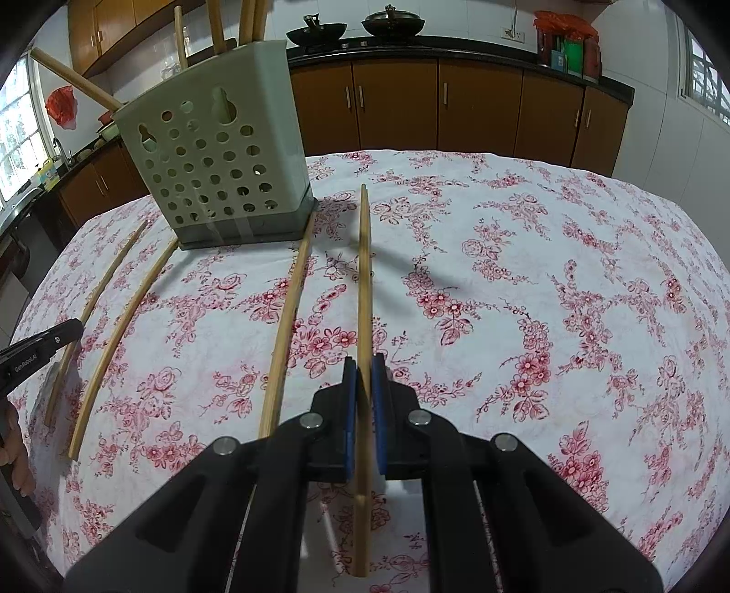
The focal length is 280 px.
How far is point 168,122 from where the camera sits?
0.398ft

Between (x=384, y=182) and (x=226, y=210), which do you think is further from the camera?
(x=384, y=182)

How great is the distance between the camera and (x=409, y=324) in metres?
0.146

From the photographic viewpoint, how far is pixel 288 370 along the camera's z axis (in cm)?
13.4

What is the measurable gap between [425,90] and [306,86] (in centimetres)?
53.6

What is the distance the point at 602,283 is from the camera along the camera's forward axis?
15.0 centimetres

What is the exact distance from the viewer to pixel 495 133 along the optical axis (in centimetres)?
109.3

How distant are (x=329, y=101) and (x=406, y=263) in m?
1.249

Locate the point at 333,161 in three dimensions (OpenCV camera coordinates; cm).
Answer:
(-3.3, -15.3, 28.9)

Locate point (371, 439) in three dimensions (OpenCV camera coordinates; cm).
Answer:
(0.3, 6.1, 11.0)

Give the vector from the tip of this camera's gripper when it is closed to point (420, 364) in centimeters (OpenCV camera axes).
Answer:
(2.7, -0.4, 0.1)

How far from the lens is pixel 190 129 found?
130mm

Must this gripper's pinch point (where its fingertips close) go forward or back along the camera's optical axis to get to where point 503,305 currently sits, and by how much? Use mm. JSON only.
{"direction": "forward", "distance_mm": 19}

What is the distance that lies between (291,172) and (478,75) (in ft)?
4.227

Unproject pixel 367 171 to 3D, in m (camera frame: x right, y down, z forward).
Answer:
(0.004, -0.128, 0.266)

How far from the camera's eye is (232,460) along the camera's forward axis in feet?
0.197

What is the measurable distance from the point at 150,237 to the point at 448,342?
31.4cm

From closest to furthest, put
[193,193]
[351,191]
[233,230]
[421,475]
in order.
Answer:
[421,475]
[193,193]
[233,230]
[351,191]

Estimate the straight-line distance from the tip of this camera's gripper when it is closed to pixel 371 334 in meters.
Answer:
0.023

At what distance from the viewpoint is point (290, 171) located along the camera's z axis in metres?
0.167

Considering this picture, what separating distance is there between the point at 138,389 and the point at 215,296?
0.085 m

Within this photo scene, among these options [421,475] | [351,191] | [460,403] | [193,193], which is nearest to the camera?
[421,475]

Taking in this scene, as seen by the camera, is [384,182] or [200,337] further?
[384,182]

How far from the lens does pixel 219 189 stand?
0.171 m

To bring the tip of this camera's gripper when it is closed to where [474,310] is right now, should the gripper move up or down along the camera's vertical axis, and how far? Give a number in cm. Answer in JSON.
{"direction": "up", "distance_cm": 2.9}

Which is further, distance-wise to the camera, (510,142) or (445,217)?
(510,142)

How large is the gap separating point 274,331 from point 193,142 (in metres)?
0.136
